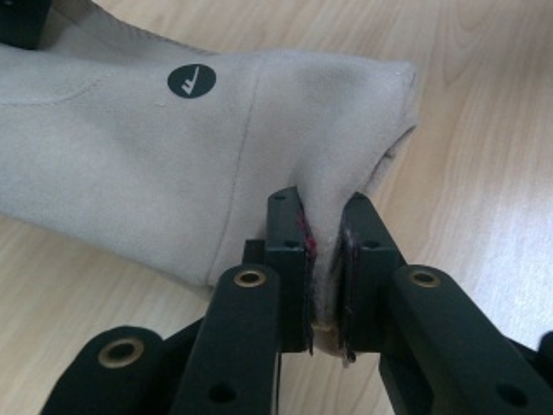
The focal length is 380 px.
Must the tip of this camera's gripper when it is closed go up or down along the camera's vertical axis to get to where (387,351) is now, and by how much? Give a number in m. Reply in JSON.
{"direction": "down", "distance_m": 0.023}

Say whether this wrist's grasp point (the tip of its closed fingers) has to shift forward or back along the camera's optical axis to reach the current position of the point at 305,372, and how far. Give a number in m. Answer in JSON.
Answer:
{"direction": "forward", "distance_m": 0.050}

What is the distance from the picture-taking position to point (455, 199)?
0.184m

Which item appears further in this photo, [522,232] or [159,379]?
[522,232]

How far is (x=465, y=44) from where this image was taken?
0.742 ft

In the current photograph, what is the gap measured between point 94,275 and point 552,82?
0.896 ft

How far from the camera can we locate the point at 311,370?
16.3 centimetres

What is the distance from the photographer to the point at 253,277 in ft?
0.240

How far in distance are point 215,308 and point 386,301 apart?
0.034 metres

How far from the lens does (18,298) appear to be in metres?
0.208

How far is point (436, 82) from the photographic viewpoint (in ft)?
0.715

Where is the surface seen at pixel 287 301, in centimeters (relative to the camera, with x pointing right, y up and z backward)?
(0.2, -2.0, -7.9)

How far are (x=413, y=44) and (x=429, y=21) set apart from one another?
0.072ft

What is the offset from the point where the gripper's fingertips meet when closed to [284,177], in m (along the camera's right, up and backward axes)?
(-0.009, 0.016, -0.007)

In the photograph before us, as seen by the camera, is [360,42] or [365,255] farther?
[360,42]

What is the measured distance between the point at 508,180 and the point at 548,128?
38 mm

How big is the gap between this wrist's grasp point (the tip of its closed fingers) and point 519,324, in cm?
10.8

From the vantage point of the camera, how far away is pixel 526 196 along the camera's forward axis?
17.8 centimetres

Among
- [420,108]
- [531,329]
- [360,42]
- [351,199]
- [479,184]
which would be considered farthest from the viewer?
[360,42]

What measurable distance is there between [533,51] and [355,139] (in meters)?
0.182

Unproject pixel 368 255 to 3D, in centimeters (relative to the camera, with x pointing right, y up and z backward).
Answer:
(1.9, -1.0, -7.5)

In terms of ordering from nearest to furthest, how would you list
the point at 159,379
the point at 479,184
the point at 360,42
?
the point at 159,379, the point at 479,184, the point at 360,42

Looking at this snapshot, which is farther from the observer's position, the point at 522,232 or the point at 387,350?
the point at 522,232

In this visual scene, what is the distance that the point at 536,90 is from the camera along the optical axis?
0.202 m

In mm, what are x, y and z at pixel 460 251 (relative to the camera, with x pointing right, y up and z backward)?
(86, -21, -173)

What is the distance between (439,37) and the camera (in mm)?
233

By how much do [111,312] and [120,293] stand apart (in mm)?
10
